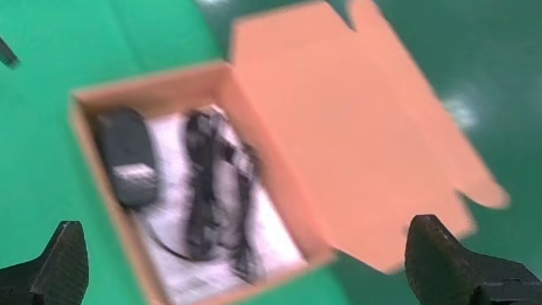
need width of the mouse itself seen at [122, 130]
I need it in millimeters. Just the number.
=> 49
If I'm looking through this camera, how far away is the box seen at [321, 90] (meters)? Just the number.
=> 0.563
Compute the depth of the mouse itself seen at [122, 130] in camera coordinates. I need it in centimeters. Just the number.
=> 50.3
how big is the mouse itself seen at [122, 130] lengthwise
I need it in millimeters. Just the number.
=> 102
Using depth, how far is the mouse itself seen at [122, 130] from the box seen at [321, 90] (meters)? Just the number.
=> 0.225
